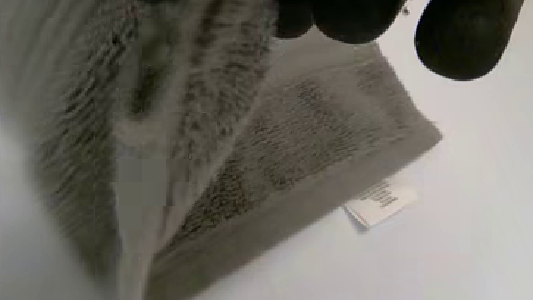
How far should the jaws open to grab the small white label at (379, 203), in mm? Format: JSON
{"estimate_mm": 19}
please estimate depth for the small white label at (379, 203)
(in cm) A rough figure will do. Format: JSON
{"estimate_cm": 32}
